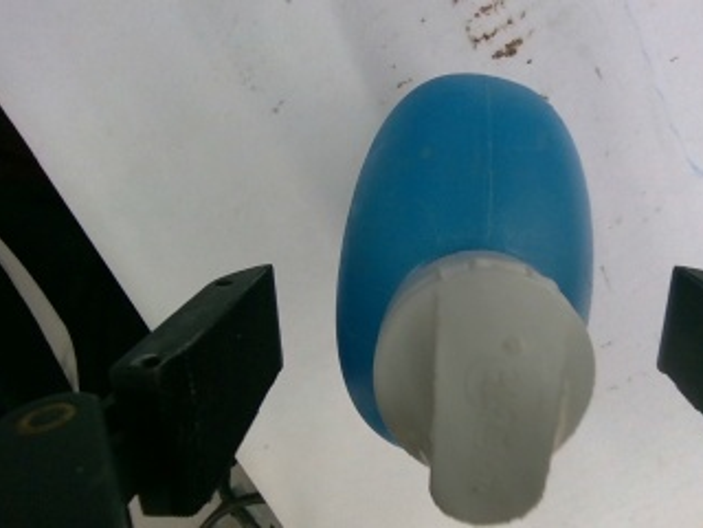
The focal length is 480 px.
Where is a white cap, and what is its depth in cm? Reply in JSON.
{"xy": [482, 355], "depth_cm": 6.4}
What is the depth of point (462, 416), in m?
0.06
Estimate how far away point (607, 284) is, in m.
0.26
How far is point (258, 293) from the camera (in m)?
0.09
